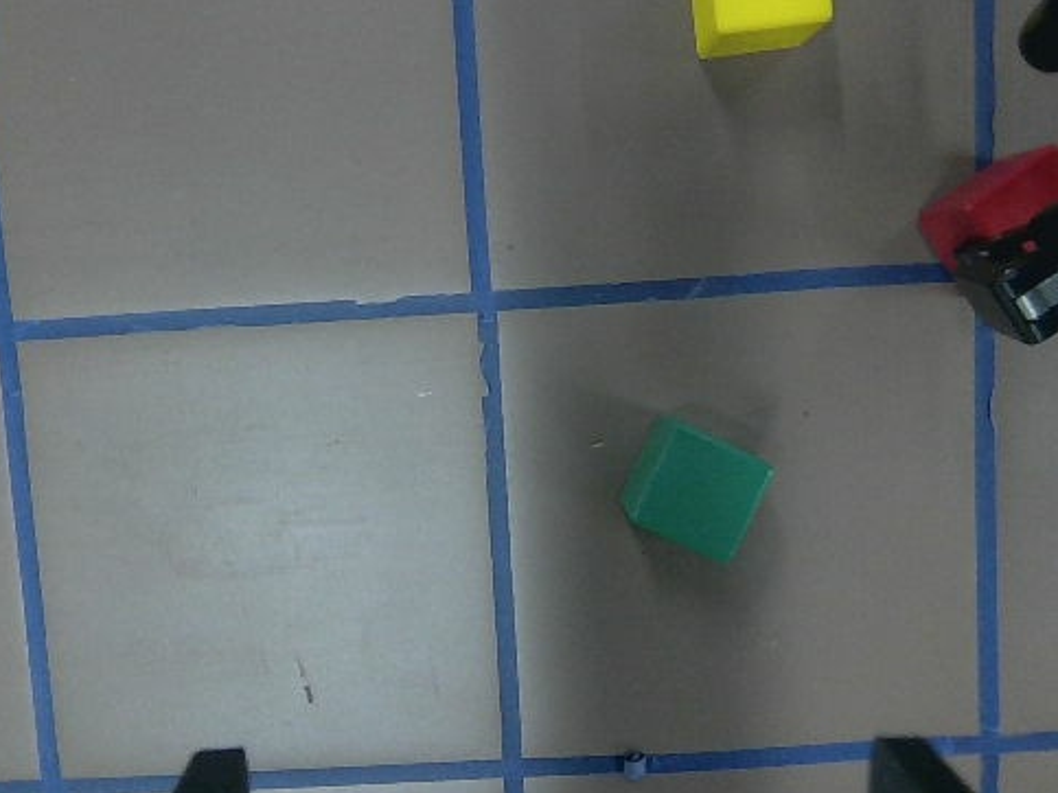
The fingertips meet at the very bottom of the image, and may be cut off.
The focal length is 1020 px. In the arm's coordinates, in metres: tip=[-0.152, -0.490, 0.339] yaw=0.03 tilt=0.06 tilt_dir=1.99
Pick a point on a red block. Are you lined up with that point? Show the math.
Red block: at (1019, 187)
Spot straight below the gripper: (520, 478)
Offset right in the picture ≈ 0.213 m
Offset up in the picture ≈ 0.130 m
Picture right, in the arm's axes = (cos(yaw), sin(yaw)) = (cos(0.03), sin(0.03)) = (1.000, 0.030)
Picture up, in the arm's axes = (-sin(yaw), cos(yaw)) = (-0.030, 1.000)
Move = offset right × picture right + offset up × picture up = 0.213 × (1.000, 0.030) + 0.130 × (-0.030, 1.000) = (0.209, 0.136) m
Target = tip + move = (-0.152, -0.490) + (0.209, 0.136) = (0.057, -0.354) m
Distance to move = √(0.209² + 0.136²) = 0.249 m
Lined up (within 0.02 m)? 0.249 ≥ 0.02, so no
